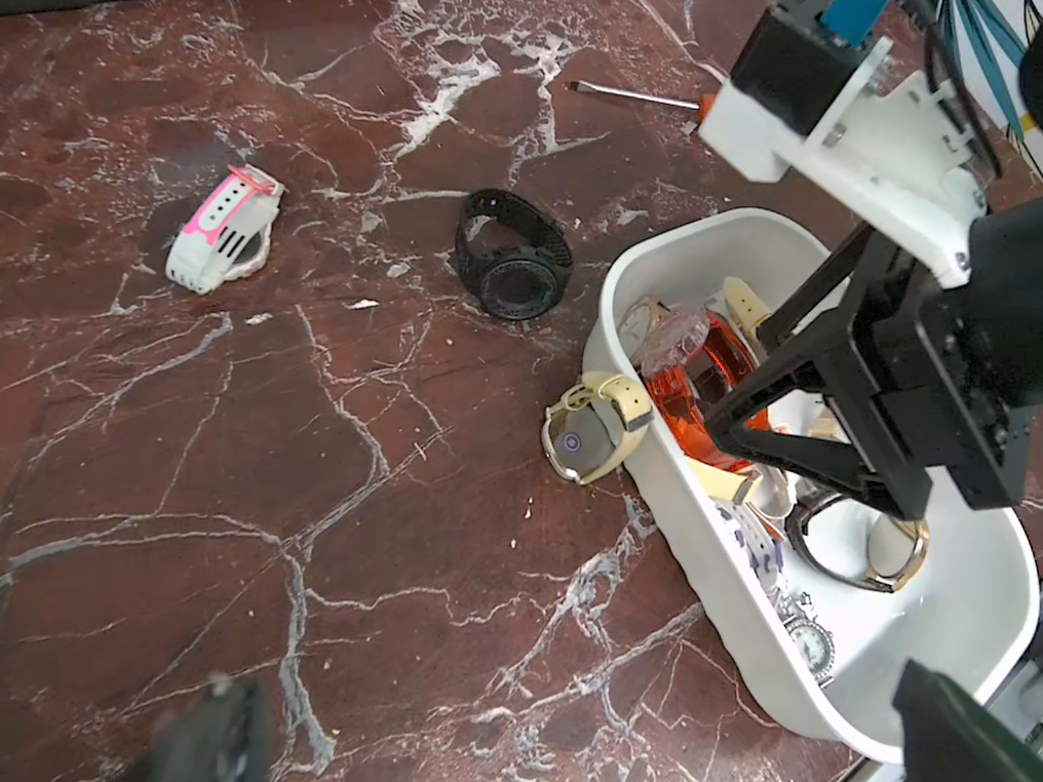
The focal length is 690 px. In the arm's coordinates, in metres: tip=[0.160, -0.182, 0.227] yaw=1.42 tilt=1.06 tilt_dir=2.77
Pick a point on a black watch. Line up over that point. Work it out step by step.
Black watch: pixel (517, 279)
Going straight down, the gripper lands at: (374, 745)
Error right in the picture ≈ 0.038 m
Error up in the picture ≈ 0.196 m
Picture right, in the arm's axes = (cos(yaw), sin(yaw)) = (cos(1.42), sin(1.42)) = (0.150, 0.989)
Picture up, in the arm's axes = (-sin(yaw), cos(yaw)) = (-0.989, 0.150)
Move = error right · picture right + error up · picture up = 0.038 · (0.150, 0.989) + 0.196 · (-0.989, 0.150) = (-0.188, 0.067) m
Goal = tip + move = (0.160, -0.182) + (-0.188, 0.067) = (-0.028, -0.115) m
Distance to move = √((-0.188)² + 0.067²) = 0.200 m
Lined up before the move (within 0.02 m)? 0.200 ≥ 0.02, so no
